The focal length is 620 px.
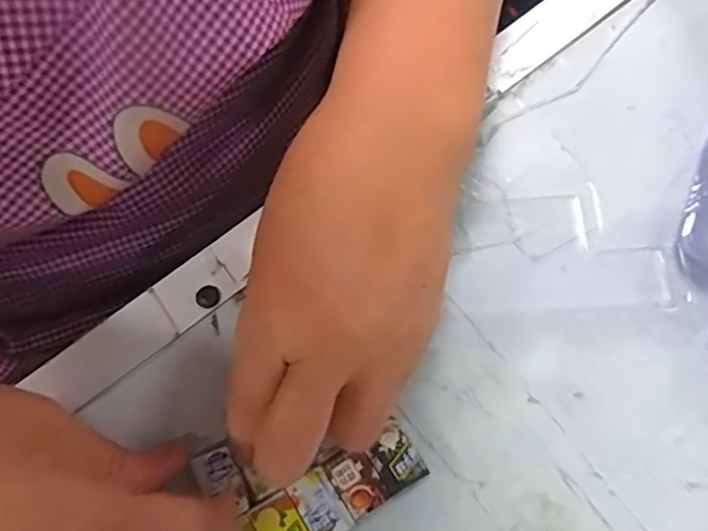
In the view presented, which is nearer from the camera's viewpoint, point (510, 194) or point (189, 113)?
point (189, 113)

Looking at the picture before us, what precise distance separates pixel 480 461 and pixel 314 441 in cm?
8.4

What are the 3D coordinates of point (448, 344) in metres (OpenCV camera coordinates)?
(0.040, 0.033, 0.263)

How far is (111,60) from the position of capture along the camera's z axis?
0.190 meters

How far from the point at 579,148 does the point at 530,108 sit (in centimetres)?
2.9

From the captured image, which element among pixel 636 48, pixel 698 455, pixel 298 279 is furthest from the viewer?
pixel 636 48

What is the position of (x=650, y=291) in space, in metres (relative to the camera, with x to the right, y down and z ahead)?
(0.126, 0.011, 0.263)

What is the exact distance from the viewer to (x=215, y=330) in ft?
0.876

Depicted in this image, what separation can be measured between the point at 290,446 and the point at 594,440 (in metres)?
0.127

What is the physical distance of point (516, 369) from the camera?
0.259m

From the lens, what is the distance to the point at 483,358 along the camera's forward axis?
261 mm

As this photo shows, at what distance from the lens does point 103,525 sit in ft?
0.666

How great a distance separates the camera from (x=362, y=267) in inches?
7.75

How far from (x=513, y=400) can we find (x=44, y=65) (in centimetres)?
20.8

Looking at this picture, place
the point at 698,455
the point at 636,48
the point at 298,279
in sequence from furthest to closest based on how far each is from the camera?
the point at 636,48
the point at 698,455
the point at 298,279

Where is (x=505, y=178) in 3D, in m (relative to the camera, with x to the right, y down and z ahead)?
(0.067, -0.038, 0.274)

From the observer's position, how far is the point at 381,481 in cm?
24.3

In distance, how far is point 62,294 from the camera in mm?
307

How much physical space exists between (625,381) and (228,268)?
173mm

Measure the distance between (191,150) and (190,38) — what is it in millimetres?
112

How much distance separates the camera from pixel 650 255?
0.264 m

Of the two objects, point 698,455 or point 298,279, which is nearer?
point 298,279

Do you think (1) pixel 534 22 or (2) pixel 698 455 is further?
(1) pixel 534 22
